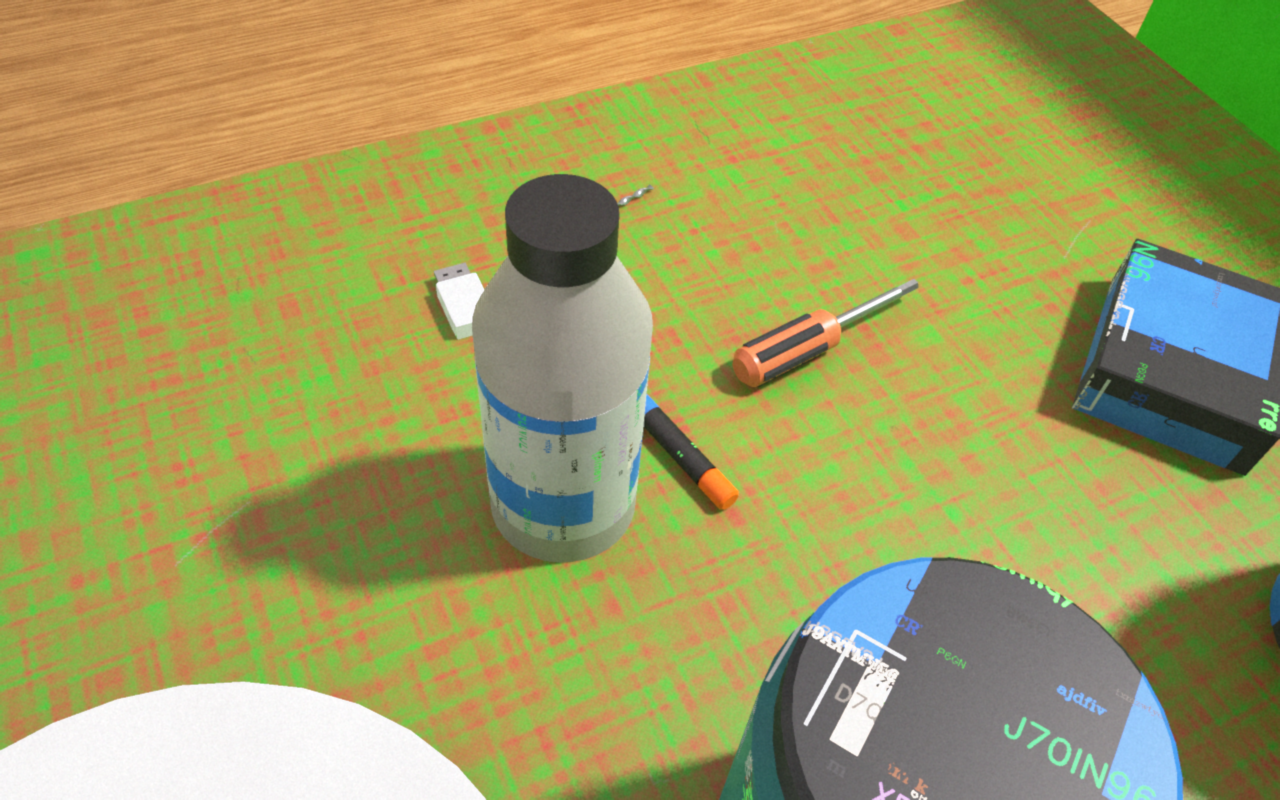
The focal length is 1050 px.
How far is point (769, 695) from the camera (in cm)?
23.5
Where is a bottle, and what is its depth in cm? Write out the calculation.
Position in the image: (562, 373)
Endpoints: (476, 368), (648, 368)
Span in the image = 648 - 476 = 172 px
Physical span ≈ 5.0 cm
Distance = focal length * physical span / span in the image = 1050 * 5.0 / 172 = 30.5 cm
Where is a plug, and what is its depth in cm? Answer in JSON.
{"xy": [458, 296], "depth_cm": 43.3}
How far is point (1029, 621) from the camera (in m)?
0.230
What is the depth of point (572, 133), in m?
0.515
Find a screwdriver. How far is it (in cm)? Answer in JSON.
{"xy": [802, 339], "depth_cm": 41.7}
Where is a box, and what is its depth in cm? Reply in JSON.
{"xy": [1187, 358], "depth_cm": 40.9}
